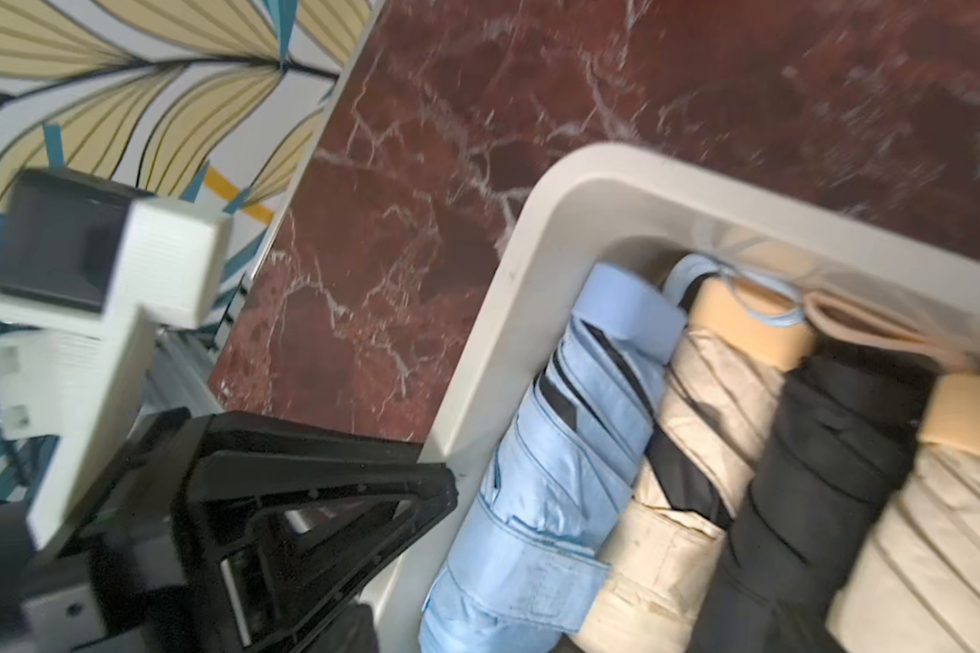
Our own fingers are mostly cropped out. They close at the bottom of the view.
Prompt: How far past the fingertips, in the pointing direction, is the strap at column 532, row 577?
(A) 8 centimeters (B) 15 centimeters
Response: A

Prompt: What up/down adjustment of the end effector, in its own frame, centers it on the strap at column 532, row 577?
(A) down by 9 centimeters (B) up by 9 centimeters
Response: A

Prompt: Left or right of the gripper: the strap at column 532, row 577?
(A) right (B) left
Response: B

